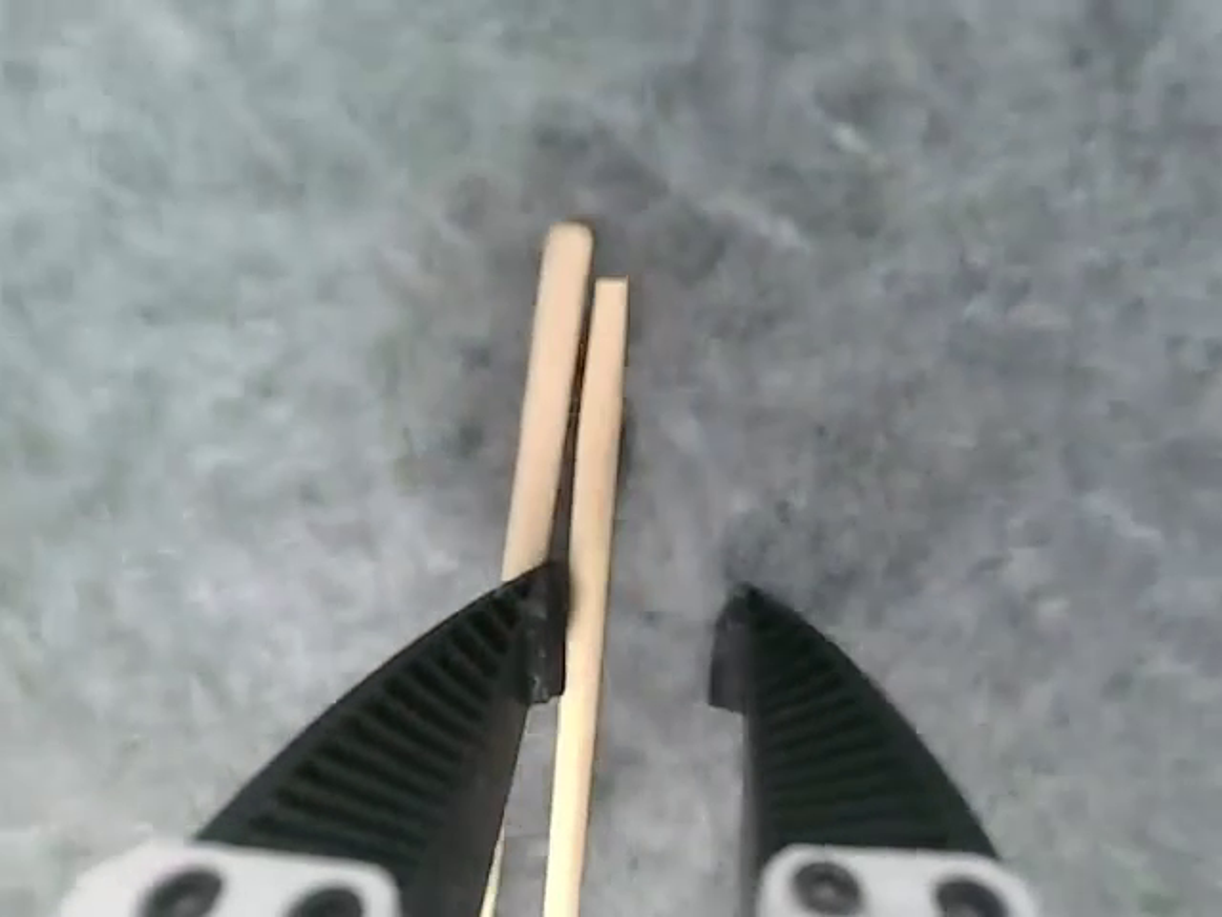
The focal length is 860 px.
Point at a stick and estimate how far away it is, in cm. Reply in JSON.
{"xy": [569, 243], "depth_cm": 10.4}
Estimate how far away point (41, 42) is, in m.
0.106
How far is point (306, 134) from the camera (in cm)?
10.5
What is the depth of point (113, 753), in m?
0.143
